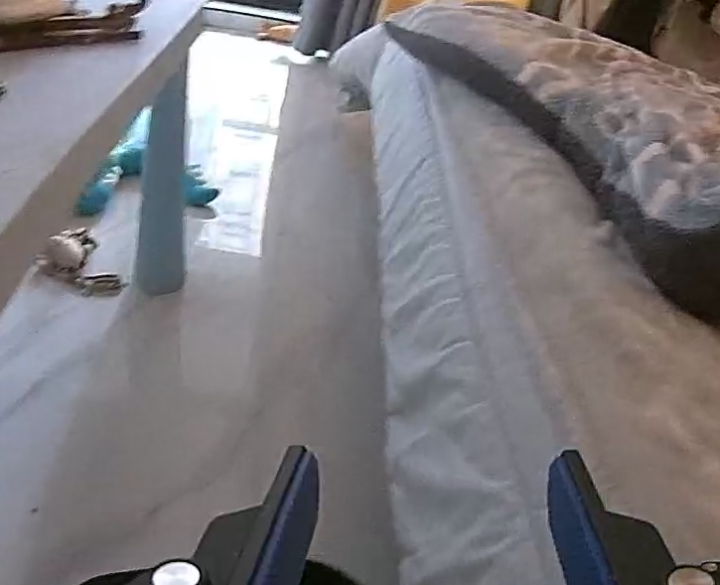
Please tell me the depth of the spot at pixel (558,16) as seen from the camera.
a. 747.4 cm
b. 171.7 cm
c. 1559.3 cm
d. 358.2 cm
b
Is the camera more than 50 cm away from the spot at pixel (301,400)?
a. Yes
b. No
a
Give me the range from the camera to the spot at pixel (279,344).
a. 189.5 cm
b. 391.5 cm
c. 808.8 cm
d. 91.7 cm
d
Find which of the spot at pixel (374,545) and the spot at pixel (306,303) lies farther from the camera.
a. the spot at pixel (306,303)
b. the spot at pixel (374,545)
a
